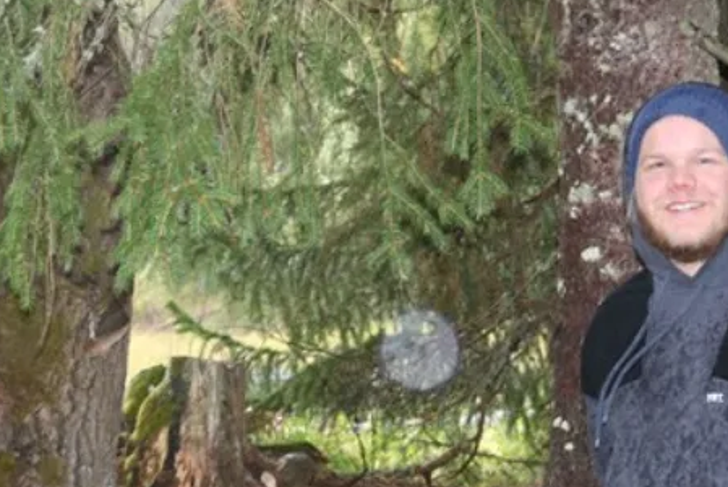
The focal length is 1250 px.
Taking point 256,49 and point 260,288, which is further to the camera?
point 260,288

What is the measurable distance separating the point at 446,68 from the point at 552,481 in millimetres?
2207

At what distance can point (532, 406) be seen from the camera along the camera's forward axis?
24.7 ft

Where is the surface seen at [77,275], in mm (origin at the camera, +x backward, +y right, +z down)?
(-4533, -1057, 115)

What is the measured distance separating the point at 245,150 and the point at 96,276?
120 centimetres

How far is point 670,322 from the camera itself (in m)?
2.83

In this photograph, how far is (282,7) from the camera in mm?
3734

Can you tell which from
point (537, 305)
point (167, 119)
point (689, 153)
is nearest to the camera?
point (689, 153)

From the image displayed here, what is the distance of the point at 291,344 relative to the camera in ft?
23.7

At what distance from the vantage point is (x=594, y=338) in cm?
308

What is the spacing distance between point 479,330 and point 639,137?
12.6ft

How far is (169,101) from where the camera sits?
137 inches

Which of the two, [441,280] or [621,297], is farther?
[441,280]

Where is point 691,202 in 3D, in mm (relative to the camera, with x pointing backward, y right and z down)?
(-2779, 711, -88)

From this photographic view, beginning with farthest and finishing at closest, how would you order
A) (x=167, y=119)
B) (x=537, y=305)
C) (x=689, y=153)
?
(x=537, y=305), (x=167, y=119), (x=689, y=153)

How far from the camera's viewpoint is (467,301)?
268 inches

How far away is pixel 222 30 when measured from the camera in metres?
3.60

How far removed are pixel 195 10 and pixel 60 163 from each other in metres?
0.59

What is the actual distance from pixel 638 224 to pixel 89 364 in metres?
2.38

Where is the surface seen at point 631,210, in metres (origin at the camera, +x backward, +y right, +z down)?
(-2.94, 0.62, -0.08)

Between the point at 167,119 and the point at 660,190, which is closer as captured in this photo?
the point at 660,190

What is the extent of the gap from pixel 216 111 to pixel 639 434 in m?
1.59

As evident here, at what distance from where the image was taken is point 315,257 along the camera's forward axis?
685cm
